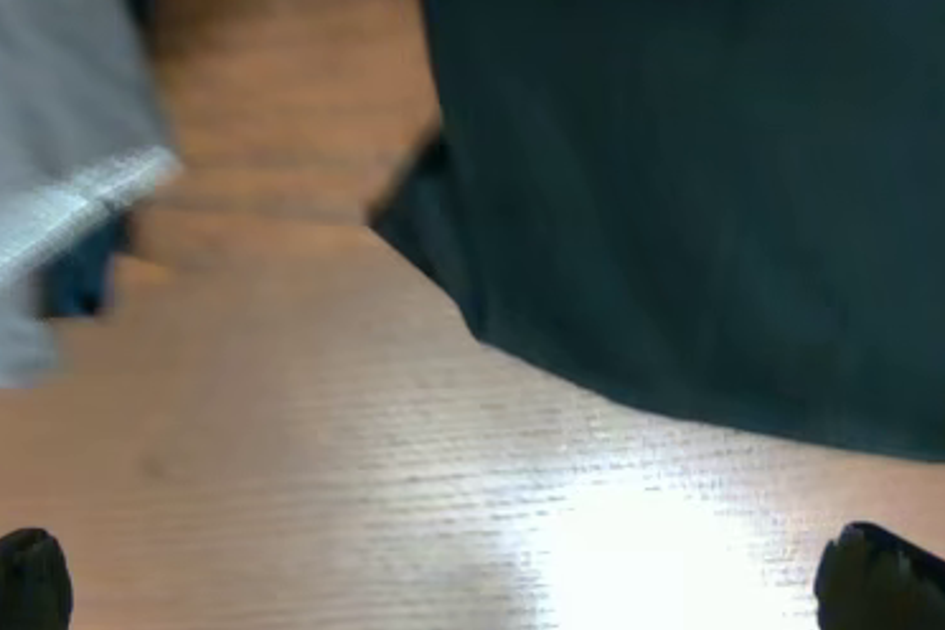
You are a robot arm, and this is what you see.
What lateral offset separates the gathered black fabric at <826, 191> from the gripper's fingertips, in cm?
=> 10.8 cm right
I need the approach-axis distance from the fingertips to the gathered black fabric at <826, 191>. Give it in cm.
=> Approximately 14.9 cm
